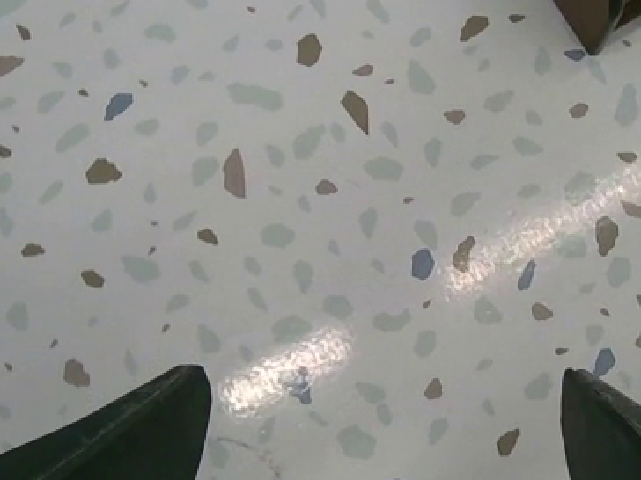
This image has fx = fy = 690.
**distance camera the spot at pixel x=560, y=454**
321 mm

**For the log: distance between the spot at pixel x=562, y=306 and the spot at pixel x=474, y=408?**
68 mm

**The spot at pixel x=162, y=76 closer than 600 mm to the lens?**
Yes

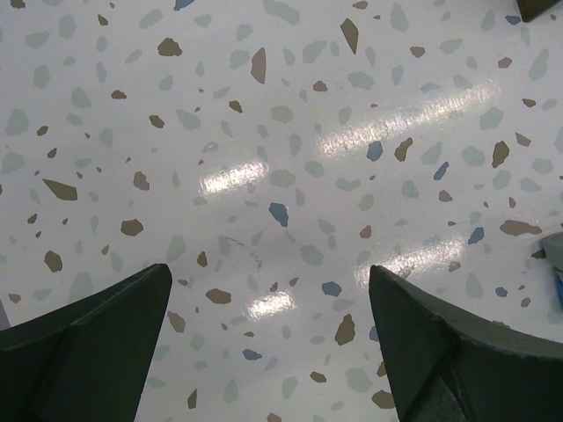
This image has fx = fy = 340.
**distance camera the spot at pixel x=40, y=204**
286 mm

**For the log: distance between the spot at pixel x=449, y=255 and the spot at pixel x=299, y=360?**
148 mm

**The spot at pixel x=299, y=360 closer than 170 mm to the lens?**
No

